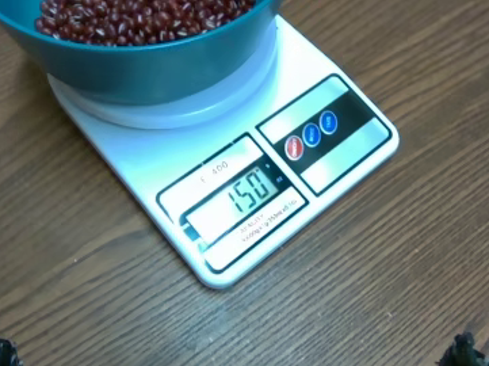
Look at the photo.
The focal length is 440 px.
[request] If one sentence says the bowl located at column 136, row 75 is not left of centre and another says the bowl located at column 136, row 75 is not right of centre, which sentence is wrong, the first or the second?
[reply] The first.
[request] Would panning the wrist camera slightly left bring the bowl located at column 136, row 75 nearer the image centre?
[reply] Yes.
